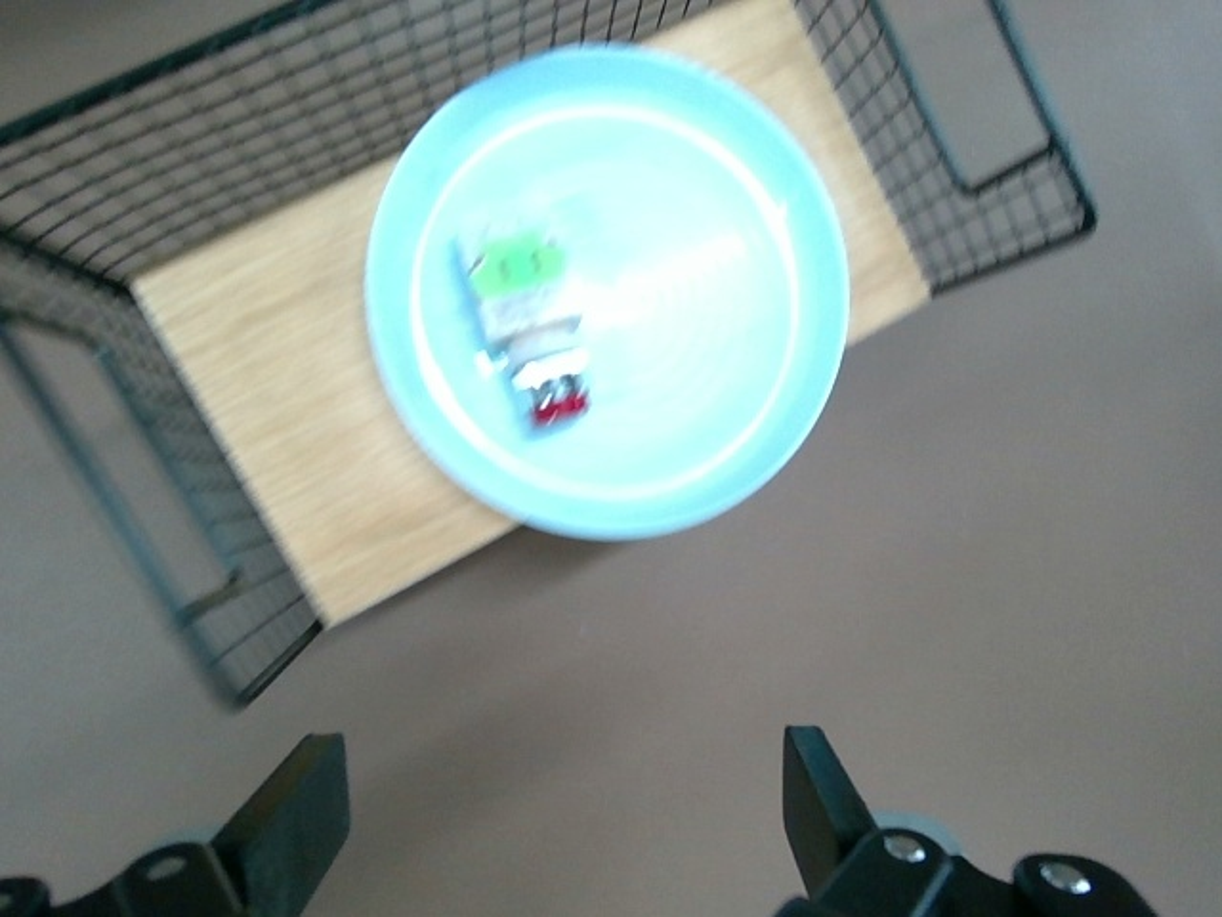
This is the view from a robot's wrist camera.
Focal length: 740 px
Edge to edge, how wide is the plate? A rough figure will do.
19 cm
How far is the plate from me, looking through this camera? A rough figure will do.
31 cm
